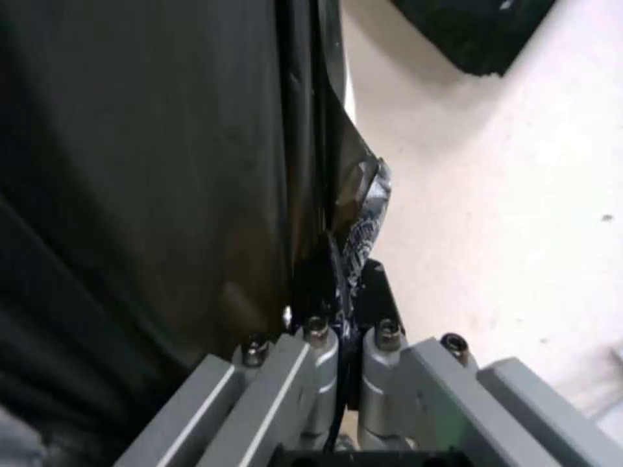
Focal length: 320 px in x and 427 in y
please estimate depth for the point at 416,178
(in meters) About 0.443 m from the camera.
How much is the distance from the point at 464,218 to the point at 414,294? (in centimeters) roughly 14.3 cm
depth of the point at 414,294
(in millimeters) About 525 mm.
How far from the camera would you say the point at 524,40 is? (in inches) About 12.0 in.
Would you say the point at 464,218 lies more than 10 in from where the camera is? Yes
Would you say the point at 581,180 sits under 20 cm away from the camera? No
